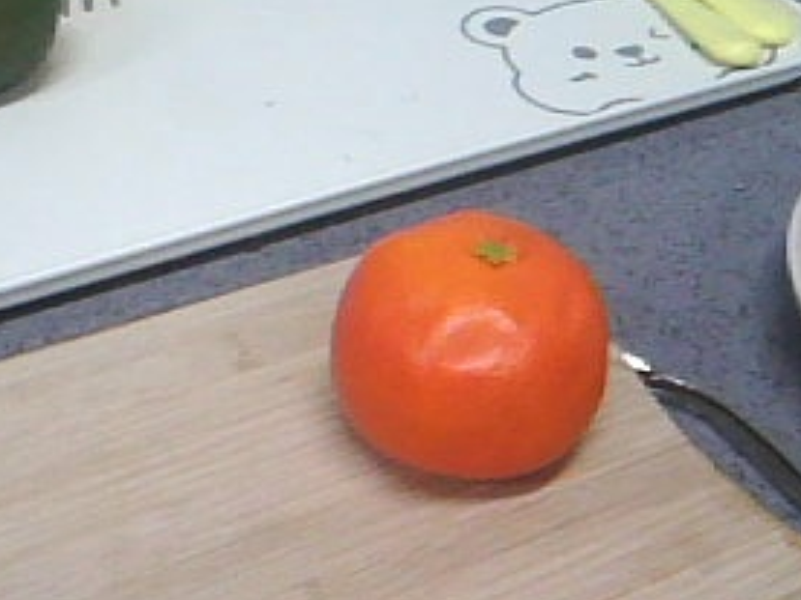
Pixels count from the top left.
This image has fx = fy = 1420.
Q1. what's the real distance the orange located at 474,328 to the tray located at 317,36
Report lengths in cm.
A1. 27.3 cm

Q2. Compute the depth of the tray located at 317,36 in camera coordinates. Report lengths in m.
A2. 0.577 m.

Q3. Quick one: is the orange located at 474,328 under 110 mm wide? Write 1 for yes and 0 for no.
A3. 1

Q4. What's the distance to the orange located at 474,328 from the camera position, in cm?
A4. Somewhere near 33.5 cm.

